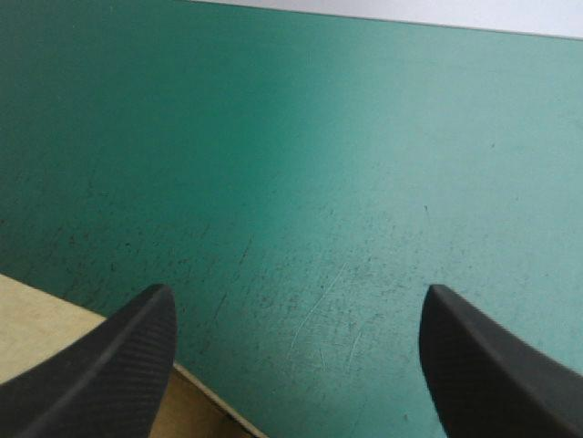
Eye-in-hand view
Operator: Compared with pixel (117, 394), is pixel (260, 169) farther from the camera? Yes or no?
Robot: yes
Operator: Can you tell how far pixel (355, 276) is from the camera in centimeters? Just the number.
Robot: 39.0
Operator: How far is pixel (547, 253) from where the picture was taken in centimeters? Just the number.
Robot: 36.9
